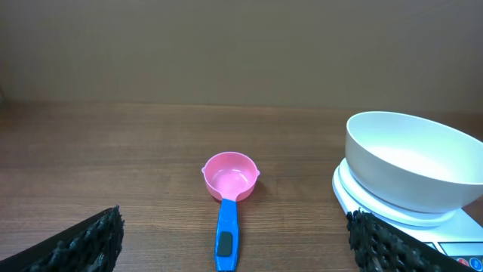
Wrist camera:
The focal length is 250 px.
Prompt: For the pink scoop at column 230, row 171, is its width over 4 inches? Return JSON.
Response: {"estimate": false}

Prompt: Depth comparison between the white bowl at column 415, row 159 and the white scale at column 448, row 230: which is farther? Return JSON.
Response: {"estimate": "white bowl"}

